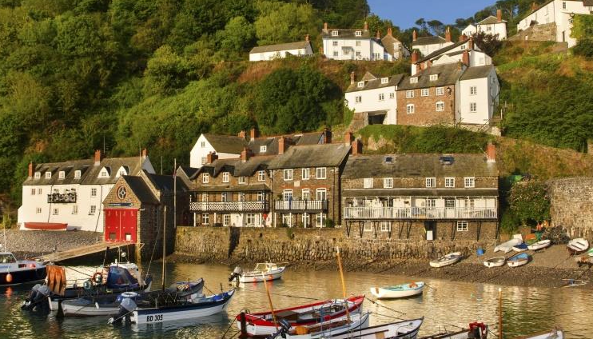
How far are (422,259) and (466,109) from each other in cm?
2012

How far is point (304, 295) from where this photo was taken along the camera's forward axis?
37.8 m

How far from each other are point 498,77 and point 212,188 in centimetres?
3177

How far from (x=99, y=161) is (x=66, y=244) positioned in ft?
36.6

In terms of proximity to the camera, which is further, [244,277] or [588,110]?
[588,110]

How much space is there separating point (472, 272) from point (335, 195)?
48.2 ft

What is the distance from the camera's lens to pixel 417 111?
213 feet

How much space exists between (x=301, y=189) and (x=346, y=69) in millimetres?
27996

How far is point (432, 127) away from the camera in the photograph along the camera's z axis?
60.7 m

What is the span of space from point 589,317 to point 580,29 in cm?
5087

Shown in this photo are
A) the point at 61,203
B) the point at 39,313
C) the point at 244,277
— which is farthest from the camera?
the point at 61,203

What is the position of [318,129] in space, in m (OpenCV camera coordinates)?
(2.49, -4.57, 72.35)

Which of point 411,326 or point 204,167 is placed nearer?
point 411,326

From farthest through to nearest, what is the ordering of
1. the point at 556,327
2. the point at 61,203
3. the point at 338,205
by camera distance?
the point at 61,203 > the point at 338,205 > the point at 556,327

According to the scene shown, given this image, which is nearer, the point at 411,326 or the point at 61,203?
the point at 411,326

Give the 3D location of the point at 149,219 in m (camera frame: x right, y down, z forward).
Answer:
(-13.46, 4.58, 58.76)

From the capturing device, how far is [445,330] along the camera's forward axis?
26.2 m

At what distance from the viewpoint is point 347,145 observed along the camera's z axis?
185 ft

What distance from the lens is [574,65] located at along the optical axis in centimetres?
6678

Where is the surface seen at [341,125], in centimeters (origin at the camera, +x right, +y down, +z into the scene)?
(502, -484, 7103)

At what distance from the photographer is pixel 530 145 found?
183 feet

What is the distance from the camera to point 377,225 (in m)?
50.9

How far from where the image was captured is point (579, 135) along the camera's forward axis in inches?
2202
